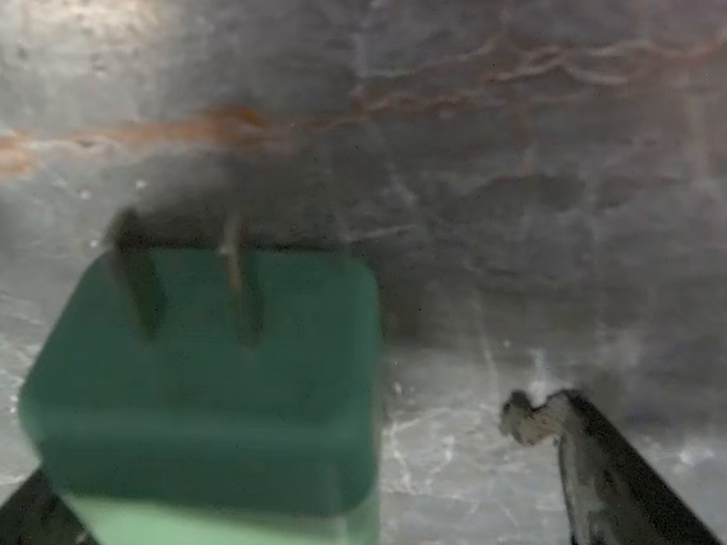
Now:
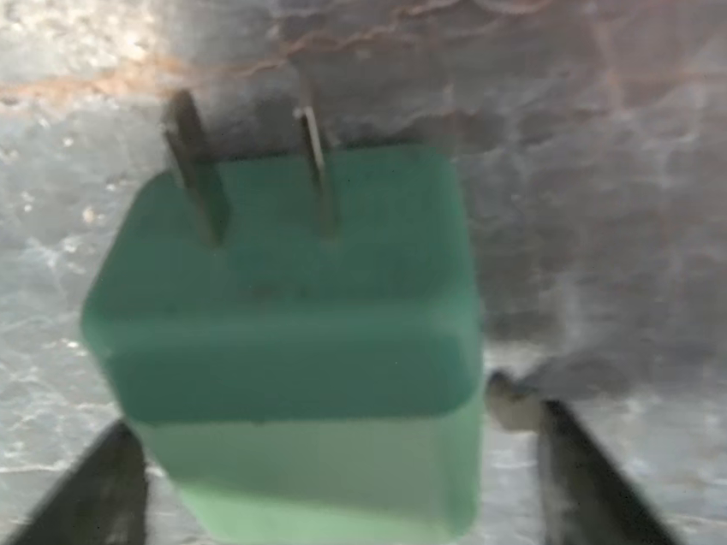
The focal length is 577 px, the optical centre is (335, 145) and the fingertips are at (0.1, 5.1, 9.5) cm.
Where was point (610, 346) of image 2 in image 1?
[668, 402]
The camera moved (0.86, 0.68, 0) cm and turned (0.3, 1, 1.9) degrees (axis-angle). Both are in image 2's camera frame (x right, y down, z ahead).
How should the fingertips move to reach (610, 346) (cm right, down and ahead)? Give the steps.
Match in image 1: (668, 402)
Lens distortion: small
With the camera's turn undone = (668, 402) rotated by (-0.3, -1, -1.9) degrees = (664, 392)
Disparity in x = 664 - 610 = 54 px
Pixels from centre = 664 - 335 = 329 px
Depth = (focal length * move right - pixels from centre * move ahead) / disparity = (577 * 0.86 - 329 * 0) / 54 = (496.22 - 0) / 54 = 496.22 / 54 = 9.2 cm
Right of the camera: about 4.4 cm
Down from the camera: about 3.0 cm
From the fingertips = (right, down, depth) - fingertips = (4.4, 3.0, 9.2) - (0.1, 5.1, 9.5) = (4.3, -2.1, -0.3) cm
Between the fingers? no
